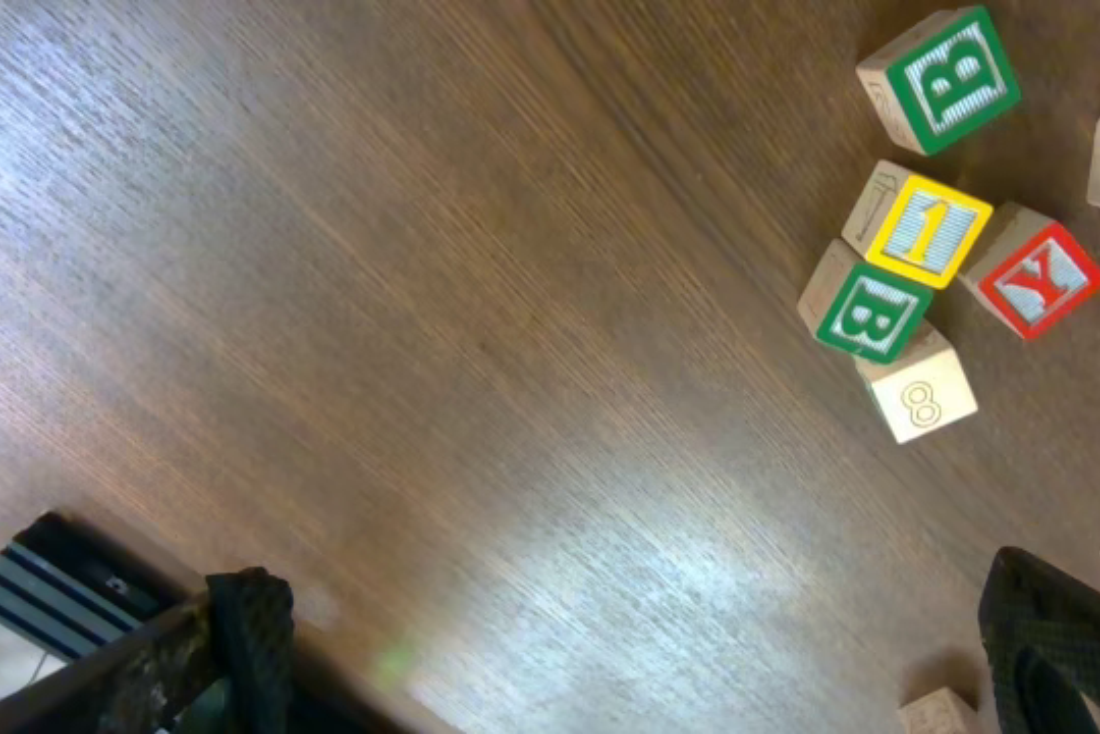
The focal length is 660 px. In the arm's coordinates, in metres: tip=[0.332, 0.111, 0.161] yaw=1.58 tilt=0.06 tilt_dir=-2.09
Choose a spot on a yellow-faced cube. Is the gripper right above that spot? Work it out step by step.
Yellow-faced cube: pixel (915, 223)
Spot straight below the gripper: (638, 270)
Error right in the image ≈ 0.087 m
Error up in the image ≈ 0.026 m
Image right, in the arm's axes = (cos(yaw), sin(yaw)) = (cos(1.58), sin(1.58)) = (-0.009, 1.000)
Image up, in the arm's axes = (-sin(yaw), cos(yaw)) = (-1.000, -0.009)
Move = error right × image right + error up × image up = 0.087 × (-0.009, 1.000) + 0.026 × (-1.000, -0.009) = (-0.027, 0.087) m
Target = tip + move = (0.332, 0.111) + (-0.027, 0.087) = (0.305, 0.198) m
Distance to move = √((-0.027)² + 0.087²) = 0.091 m
Lined up (within 0.02 m)? 0.091 ≥ 0.02, so no
